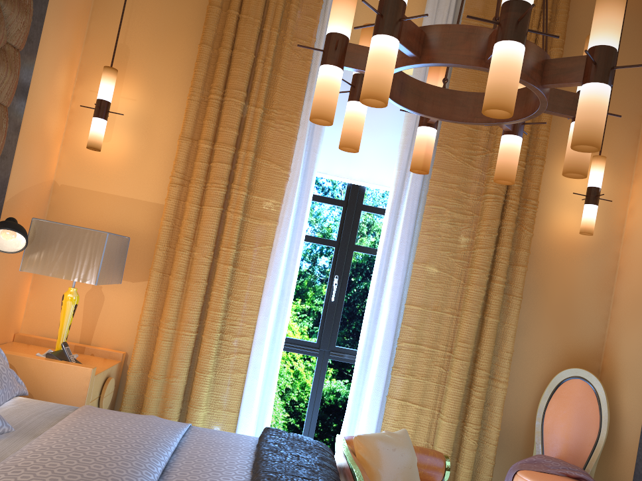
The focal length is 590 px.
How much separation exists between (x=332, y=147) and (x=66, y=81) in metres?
1.81

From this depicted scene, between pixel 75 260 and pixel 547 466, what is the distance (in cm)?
304

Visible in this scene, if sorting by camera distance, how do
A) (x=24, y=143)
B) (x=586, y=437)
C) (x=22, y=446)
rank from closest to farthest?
(x=22, y=446), (x=24, y=143), (x=586, y=437)

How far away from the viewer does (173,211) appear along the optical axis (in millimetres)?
3767

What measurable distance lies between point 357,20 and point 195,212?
175cm

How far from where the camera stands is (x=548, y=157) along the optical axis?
4.14 meters

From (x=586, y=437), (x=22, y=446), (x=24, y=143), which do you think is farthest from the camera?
(x=586, y=437)

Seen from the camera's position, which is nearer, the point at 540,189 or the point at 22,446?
the point at 22,446

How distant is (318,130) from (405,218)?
83cm

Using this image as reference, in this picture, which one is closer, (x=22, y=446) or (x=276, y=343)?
(x=22, y=446)

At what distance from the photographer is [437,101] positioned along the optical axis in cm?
245

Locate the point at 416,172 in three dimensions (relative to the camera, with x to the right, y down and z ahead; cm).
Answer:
(43, -31, 266)

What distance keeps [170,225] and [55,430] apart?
165 cm

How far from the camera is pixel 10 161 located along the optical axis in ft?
10.4

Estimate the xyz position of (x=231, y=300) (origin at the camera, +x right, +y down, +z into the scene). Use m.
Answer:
(-0.58, 0.39, 3.79)

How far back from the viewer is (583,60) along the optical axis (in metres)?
1.87

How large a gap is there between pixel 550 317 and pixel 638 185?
1102mm

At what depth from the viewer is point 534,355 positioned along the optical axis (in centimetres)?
405

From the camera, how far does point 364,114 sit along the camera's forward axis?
246 cm

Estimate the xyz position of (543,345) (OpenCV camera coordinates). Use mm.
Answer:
(1546, 731, 4061)

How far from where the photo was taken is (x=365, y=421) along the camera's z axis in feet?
12.4

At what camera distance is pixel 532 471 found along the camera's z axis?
3.50 metres
